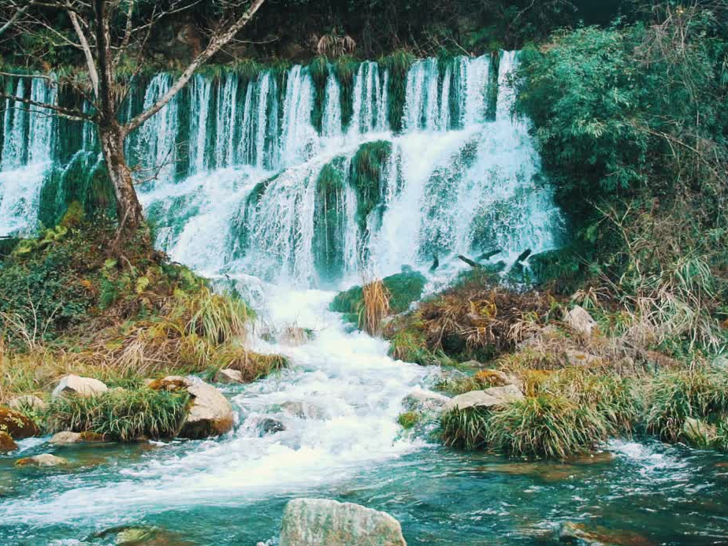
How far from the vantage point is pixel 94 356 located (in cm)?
873

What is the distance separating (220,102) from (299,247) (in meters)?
5.30

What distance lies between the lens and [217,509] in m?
4.88

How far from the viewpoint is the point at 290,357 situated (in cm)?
972

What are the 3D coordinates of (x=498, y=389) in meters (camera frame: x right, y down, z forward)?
(1.21, 1.05, 6.82)

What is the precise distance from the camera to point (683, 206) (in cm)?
1133

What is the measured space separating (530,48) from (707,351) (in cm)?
897

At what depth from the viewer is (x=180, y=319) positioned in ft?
31.8

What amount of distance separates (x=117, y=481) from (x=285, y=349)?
4853 mm

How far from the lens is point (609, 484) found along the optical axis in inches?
207

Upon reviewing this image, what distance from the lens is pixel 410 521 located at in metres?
4.64

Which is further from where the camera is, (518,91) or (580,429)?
(518,91)

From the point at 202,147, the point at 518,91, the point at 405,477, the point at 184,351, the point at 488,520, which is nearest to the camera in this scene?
the point at 488,520

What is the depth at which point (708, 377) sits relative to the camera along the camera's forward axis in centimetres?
708

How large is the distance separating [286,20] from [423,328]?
13.4m

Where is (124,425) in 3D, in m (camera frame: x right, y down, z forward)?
(-2.14, 1.37, 6.64)

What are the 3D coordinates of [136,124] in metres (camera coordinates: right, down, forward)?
(-3.41, -2.22, 11.12)

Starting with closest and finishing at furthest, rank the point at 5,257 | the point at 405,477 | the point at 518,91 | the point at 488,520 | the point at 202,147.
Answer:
the point at 488,520, the point at 405,477, the point at 5,257, the point at 518,91, the point at 202,147

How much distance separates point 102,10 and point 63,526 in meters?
7.07

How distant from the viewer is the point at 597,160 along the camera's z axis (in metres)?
12.2

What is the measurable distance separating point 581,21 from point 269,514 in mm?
12622

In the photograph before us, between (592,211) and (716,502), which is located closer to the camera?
(716,502)

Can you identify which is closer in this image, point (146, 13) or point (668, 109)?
point (668, 109)
